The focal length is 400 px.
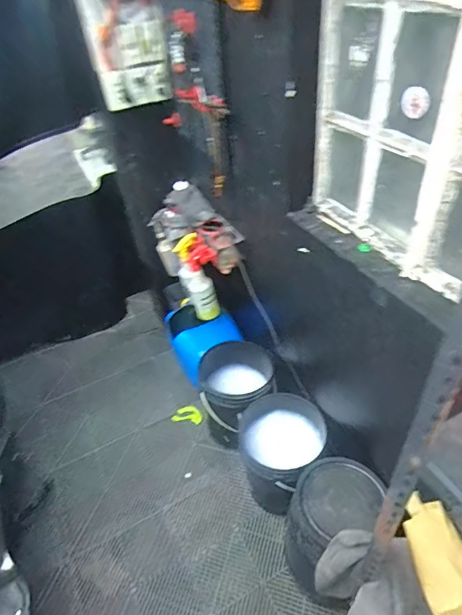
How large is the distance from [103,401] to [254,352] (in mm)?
849

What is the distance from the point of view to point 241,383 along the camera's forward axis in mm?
1791

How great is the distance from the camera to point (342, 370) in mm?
1385

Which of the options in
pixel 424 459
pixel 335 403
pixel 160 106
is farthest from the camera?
pixel 160 106

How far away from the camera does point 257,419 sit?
149.1cm

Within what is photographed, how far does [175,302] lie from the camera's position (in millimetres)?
2145

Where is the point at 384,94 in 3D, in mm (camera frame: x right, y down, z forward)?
(297, -411, 779)

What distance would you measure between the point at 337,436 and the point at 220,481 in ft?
1.714

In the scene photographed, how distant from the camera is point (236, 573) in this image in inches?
54.49

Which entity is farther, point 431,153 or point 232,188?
point 232,188

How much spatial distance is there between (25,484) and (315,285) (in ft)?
4.651

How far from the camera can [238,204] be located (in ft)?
4.632

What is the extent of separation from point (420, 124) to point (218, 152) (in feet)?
2.169

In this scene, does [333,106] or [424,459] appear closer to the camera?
[424,459]

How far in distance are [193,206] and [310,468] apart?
3.560 feet

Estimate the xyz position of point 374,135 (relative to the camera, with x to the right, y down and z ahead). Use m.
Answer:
(0.295, -0.355, 0.831)

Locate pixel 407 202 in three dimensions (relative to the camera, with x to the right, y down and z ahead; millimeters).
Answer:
(369, -220, 848)

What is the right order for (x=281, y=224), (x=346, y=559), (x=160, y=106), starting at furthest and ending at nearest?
(x=160, y=106) > (x=281, y=224) > (x=346, y=559)

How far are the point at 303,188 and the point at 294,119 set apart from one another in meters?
0.173

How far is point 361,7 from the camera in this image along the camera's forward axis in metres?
0.762

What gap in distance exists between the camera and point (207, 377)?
1.760 m

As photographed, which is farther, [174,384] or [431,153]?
[174,384]

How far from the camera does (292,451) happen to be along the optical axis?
56.52 inches
